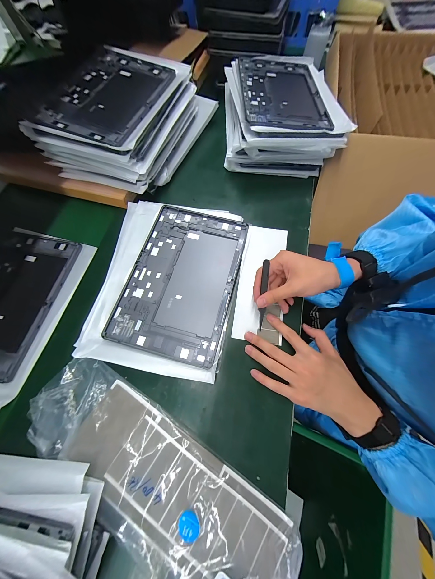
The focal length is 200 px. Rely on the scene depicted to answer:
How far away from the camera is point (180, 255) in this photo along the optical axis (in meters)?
0.339

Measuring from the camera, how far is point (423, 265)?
0.237 meters

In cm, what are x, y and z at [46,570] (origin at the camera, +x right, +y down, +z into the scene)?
(-15.6, 25.7, 17.9)

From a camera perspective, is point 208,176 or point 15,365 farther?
point 208,176

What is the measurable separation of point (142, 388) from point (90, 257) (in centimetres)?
26.2

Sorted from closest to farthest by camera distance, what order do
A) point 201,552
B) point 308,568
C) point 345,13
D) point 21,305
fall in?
point 201,552 → point 21,305 → point 308,568 → point 345,13

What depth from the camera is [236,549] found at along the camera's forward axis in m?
0.211

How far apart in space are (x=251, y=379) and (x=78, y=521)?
0.241m

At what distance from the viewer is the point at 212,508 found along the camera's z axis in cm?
22.6

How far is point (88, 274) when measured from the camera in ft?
1.198

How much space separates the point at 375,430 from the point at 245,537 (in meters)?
0.199

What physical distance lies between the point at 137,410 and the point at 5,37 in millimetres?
1330

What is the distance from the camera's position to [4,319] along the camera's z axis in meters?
0.338

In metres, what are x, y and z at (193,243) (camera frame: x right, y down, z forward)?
(-0.043, -0.082, 0.349)

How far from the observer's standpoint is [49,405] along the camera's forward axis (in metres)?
0.257

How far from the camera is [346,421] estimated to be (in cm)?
25.9

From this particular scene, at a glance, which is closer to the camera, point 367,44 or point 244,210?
point 244,210

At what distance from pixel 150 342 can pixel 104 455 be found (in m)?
0.145

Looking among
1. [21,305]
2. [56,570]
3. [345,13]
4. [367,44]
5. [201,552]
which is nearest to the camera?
[56,570]

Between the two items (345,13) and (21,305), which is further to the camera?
(345,13)

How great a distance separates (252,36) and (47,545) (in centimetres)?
89.0

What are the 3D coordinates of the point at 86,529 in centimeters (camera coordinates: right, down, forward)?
(-14.0, 25.9, 21.1)

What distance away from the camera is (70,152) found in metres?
0.346
